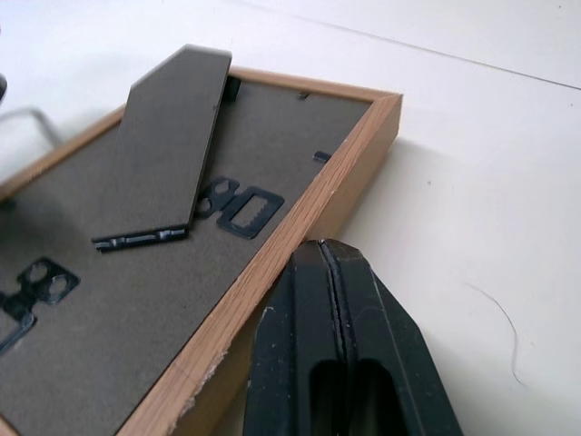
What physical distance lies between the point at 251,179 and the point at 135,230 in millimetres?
44

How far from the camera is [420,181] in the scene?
15.6 centimetres

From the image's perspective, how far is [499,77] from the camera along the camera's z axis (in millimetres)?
197

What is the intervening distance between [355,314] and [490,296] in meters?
0.075

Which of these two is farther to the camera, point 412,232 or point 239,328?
point 412,232

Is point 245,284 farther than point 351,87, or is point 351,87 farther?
point 351,87

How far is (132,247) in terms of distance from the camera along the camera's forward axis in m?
0.117

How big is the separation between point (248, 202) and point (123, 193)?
4.9 centimetres

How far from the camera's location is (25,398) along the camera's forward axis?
0.086 metres

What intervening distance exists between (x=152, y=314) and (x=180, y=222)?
1.28 inches

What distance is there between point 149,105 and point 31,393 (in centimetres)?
11.9

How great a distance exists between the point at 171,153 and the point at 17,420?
0.094 metres

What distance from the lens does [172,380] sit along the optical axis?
7.9cm

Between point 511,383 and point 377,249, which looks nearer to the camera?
point 511,383

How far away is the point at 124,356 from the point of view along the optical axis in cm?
8.9

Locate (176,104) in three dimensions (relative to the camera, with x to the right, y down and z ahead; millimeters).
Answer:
(-48, -50, 157)

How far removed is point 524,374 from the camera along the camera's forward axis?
0.099 m

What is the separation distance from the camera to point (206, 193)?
130 mm

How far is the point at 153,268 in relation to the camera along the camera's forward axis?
0.355ft

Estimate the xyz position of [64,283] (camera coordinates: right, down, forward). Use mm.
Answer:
(-70, 21, 111)

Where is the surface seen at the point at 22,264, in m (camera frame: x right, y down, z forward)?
(-0.090, 0.016, 0.122)
